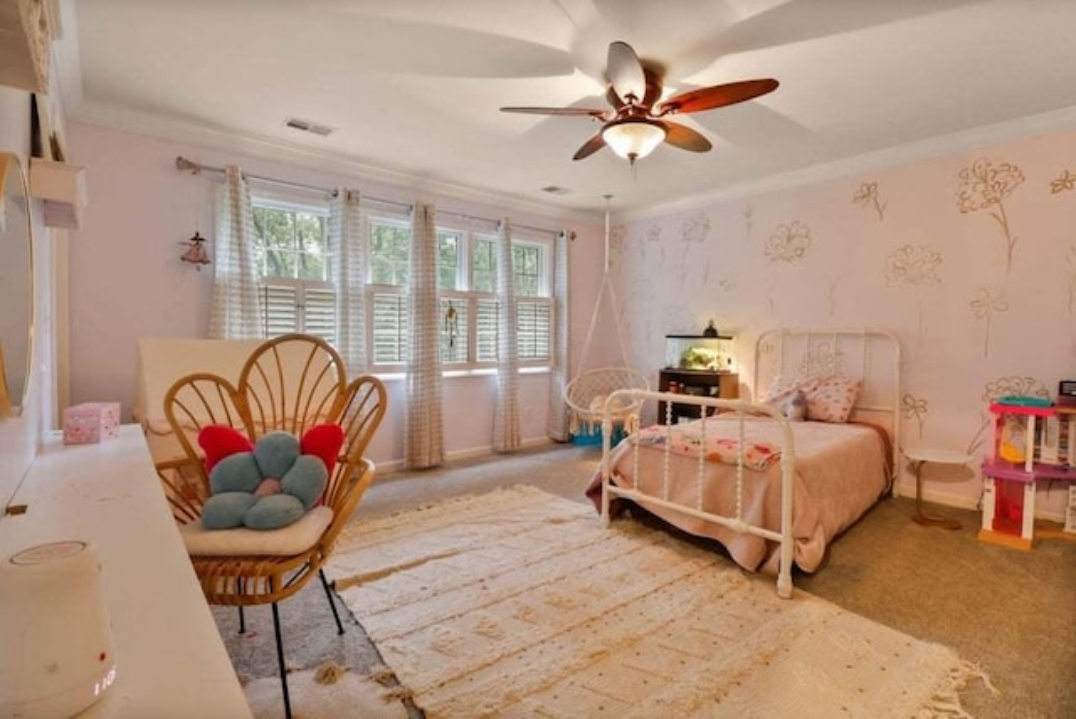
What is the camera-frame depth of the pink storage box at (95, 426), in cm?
179.9
